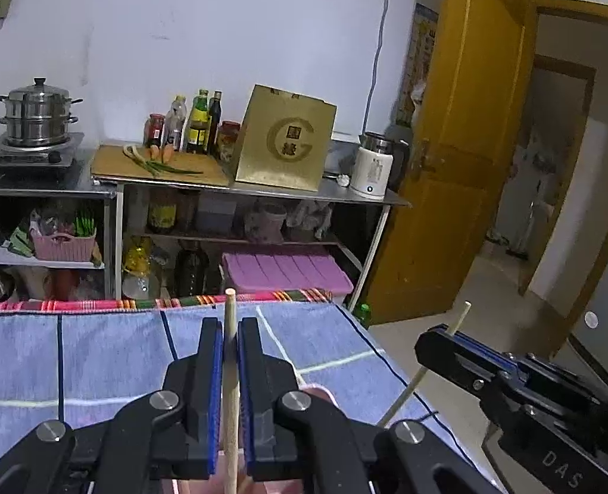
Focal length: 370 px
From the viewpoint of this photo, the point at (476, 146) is 164.7 centimetres away.
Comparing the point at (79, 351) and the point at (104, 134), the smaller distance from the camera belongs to the point at (79, 351).
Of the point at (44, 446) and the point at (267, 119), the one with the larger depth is the point at (267, 119).
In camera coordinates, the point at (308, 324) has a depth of 63.3 centimetres.
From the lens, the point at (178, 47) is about 125.9 centimetres away.
